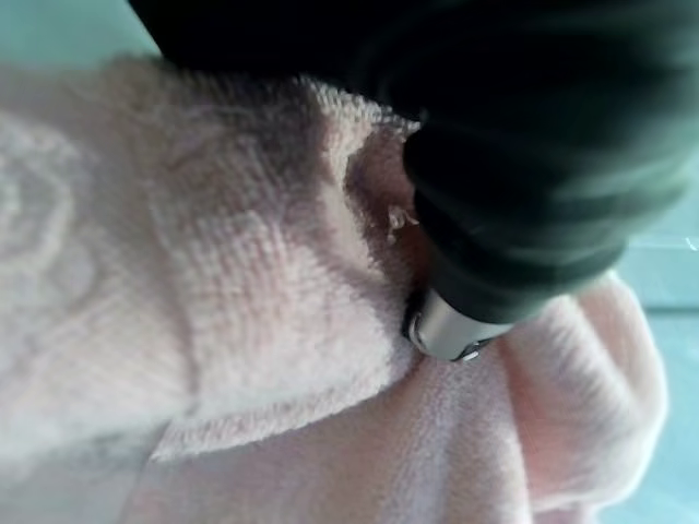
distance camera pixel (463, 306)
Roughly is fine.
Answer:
around 8 centimetres
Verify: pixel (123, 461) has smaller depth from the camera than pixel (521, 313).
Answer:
no
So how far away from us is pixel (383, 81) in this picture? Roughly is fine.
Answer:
around 6 centimetres
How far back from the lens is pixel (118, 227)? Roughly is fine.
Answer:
around 9 centimetres
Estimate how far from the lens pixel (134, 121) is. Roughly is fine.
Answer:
around 9 centimetres
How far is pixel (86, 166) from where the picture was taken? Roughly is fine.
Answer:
around 9 centimetres
